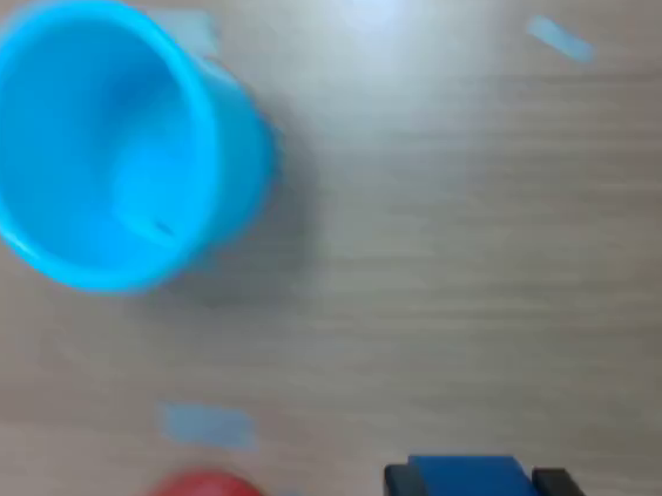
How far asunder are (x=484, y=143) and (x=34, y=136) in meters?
0.18

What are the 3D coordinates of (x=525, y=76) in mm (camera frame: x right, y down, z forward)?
(76, -67, 283)

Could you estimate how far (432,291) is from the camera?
0.992ft

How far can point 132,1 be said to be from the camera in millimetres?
324

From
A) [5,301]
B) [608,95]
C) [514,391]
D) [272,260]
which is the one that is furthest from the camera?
[5,301]

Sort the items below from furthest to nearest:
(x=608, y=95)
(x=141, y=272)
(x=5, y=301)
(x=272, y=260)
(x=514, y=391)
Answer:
(x=5, y=301) → (x=272, y=260) → (x=514, y=391) → (x=608, y=95) → (x=141, y=272)

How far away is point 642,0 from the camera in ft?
0.88

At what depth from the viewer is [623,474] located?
290 millimetres

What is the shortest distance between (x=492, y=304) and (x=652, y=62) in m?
0.11

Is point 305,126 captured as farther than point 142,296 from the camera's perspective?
No

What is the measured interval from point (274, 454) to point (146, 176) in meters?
0.14

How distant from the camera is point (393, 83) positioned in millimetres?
297

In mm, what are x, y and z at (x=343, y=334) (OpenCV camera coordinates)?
(5, 38, 316)

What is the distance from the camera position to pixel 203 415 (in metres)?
0.34

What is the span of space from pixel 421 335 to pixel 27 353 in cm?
19.9

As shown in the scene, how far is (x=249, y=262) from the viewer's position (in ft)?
1.06

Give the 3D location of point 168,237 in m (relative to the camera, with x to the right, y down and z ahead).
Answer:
(-0.074, -0.005, 0.326)

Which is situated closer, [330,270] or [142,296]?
[330,270]

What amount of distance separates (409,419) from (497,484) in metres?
0.16

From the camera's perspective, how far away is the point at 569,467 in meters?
0.30

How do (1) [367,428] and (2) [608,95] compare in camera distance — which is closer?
(2) [608,95]

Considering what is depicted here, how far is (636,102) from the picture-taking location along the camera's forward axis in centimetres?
27.4

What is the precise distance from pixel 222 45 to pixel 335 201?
0.275 ft
